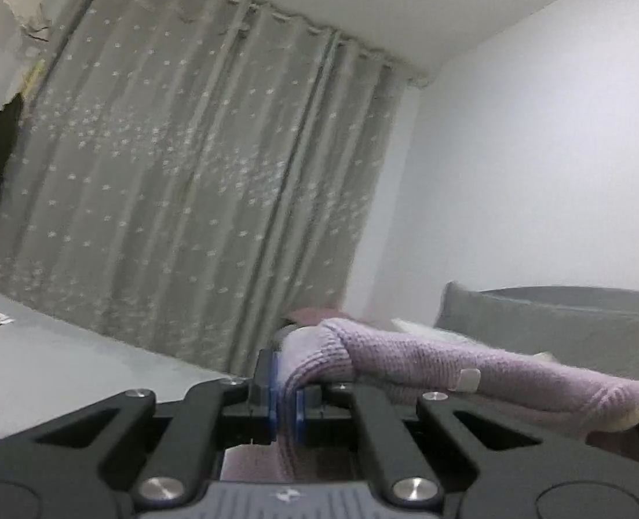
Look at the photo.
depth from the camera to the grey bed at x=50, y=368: 93 cm.
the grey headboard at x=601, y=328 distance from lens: 110 cm.
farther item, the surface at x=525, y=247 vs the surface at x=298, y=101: The surface at x=298, y=101.
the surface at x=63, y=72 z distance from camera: 213 cm.
